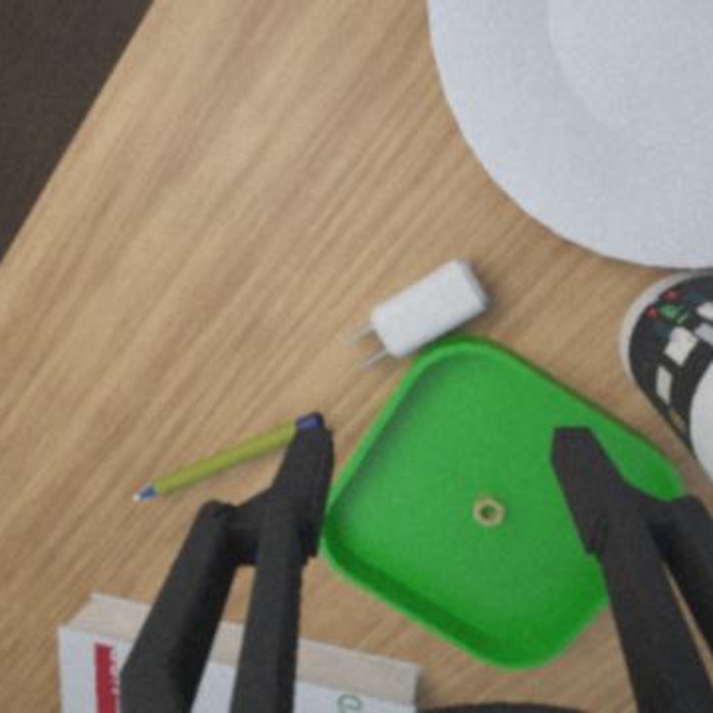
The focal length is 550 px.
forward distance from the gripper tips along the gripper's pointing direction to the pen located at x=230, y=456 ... 9.3 cm
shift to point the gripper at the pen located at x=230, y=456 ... 9.7 cm left and 7.2 cm down
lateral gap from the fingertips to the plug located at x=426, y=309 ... 0.2 cm left
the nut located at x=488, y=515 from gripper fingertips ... 12.4 cm
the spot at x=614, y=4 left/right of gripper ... Right
